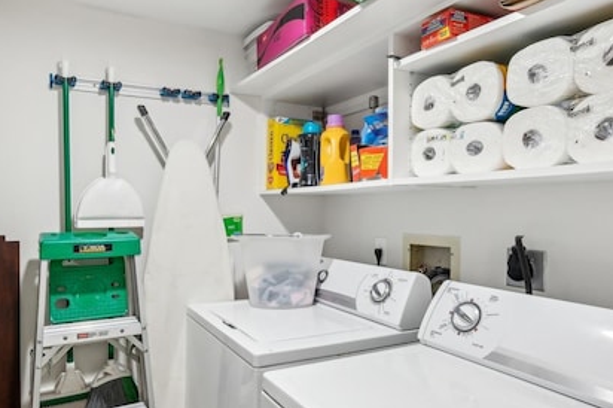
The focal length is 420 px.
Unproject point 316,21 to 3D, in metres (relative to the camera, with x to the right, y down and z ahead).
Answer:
(0.03, -0.71, 1.69)

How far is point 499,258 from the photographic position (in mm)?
1554

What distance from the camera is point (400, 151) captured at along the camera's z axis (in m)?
1.46

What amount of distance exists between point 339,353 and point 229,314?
553mm

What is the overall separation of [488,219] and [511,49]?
1.91ft

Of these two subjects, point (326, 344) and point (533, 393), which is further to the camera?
point (326, 344)

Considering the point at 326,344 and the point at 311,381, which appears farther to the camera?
the point at 326,344

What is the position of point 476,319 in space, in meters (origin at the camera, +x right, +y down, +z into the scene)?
(0.50, 0.35, 1.30)

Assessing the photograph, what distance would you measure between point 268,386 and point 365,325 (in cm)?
54

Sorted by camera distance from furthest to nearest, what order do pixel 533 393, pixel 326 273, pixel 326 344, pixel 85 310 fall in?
pixel 326 273 → pixel 85 310 → pixel 326 344 → pixel 533 393

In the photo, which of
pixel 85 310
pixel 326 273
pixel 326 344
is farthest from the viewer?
pixel 326 273

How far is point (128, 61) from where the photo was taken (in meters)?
1.96

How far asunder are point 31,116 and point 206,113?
0.80 m

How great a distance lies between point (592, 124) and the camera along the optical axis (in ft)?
3.34

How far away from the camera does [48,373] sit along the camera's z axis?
1695 millimetres

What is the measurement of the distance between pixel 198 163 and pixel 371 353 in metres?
1.20

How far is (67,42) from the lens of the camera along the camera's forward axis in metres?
1.83

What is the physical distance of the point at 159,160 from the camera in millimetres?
2025

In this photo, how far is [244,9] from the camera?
198 cm

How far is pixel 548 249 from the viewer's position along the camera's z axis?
4.65 feet

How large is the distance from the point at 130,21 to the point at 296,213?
130 centimetres

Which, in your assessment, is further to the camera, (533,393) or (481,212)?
(481,212)

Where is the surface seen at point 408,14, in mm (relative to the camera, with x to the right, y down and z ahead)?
(316, -601, 1405)
